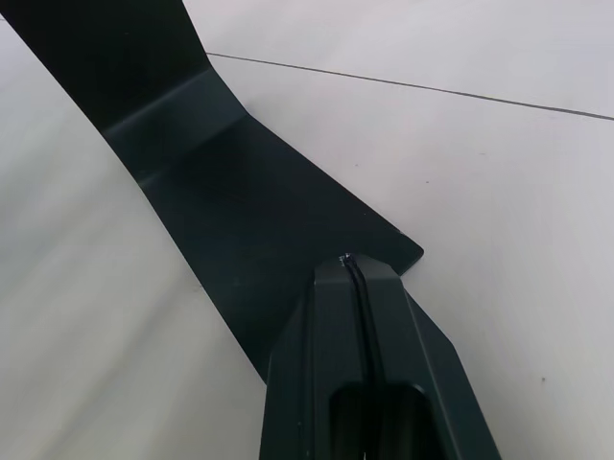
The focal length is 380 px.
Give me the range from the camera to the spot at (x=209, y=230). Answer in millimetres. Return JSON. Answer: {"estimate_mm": 120}
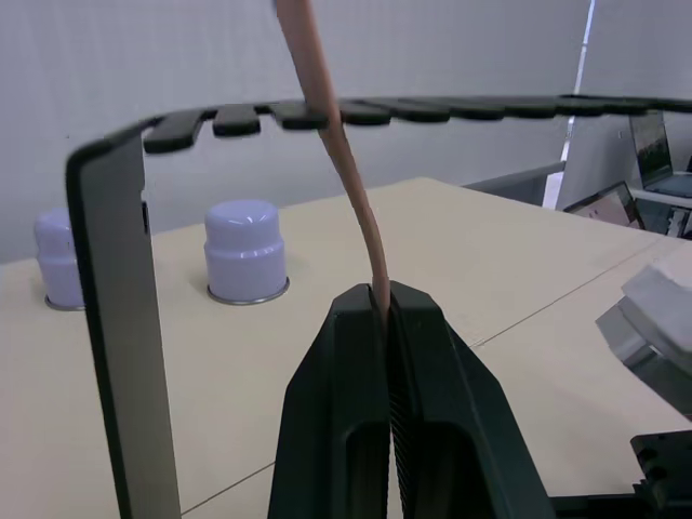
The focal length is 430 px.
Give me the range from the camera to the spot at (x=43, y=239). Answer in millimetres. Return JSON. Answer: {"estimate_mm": 353}
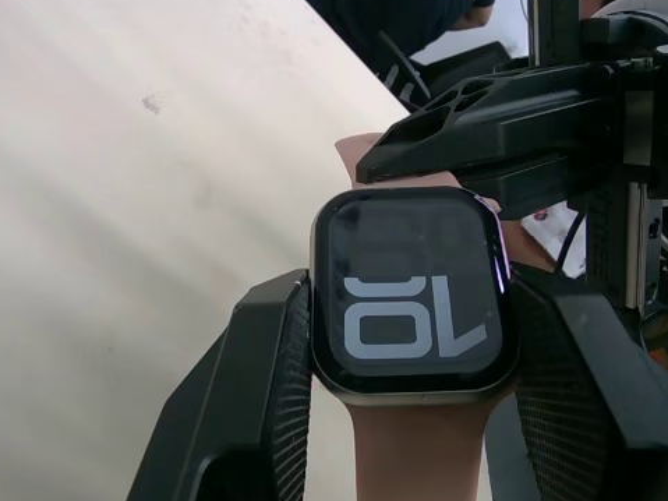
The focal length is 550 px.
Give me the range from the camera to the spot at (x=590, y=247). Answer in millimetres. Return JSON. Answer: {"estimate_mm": 150}
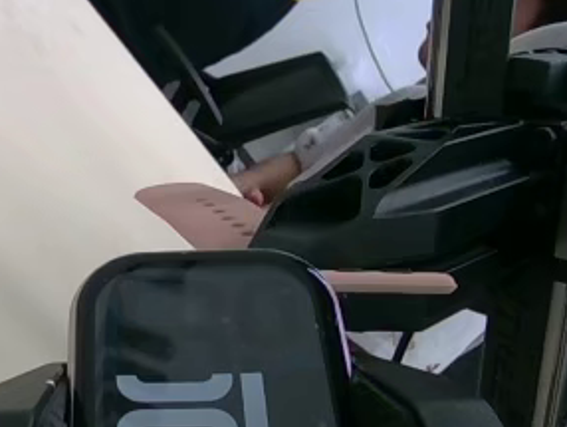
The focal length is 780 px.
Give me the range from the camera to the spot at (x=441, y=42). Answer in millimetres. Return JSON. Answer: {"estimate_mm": 165}
